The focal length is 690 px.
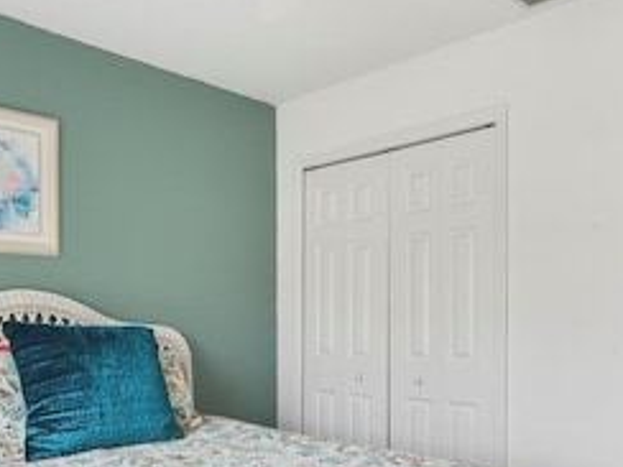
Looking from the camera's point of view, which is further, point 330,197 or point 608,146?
point 330,197

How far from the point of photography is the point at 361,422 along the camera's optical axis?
3.56 m

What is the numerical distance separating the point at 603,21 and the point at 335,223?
5.34 feet

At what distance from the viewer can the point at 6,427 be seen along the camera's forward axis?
7.55ft

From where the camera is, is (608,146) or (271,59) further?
(271,59)

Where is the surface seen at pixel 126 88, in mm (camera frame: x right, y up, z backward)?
(-884, 675, -3438)

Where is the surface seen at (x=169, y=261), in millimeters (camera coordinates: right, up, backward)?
(-714, -161, -3523)

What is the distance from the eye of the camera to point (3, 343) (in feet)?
9.19

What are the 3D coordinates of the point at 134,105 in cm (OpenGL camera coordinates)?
(-86, 59, -346)

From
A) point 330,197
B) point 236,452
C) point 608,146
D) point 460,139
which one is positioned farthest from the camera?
point 330,197

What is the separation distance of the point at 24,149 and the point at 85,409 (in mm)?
1235

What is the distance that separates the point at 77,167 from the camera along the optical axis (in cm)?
321

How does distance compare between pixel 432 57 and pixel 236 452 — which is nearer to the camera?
pixel 236 452

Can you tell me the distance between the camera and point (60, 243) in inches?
122

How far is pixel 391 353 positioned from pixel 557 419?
3.09 feet

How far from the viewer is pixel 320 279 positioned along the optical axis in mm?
3856

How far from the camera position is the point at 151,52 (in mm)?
3398

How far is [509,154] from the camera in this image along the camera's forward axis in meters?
3.02

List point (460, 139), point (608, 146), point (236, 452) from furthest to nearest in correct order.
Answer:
point (460, 139), point (608, 146), point (236, 452)

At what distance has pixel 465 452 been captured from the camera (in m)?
3.07

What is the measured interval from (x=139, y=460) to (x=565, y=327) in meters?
1.72

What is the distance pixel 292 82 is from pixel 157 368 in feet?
5.99

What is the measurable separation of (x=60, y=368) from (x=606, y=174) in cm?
217
